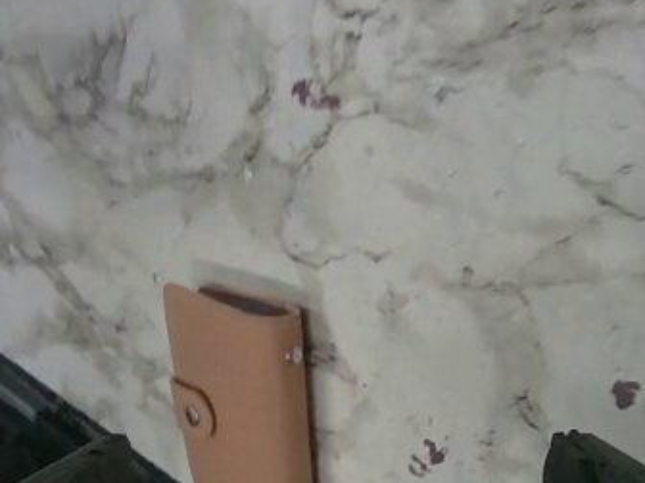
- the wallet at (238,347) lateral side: Left
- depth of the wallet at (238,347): 29.6 cm
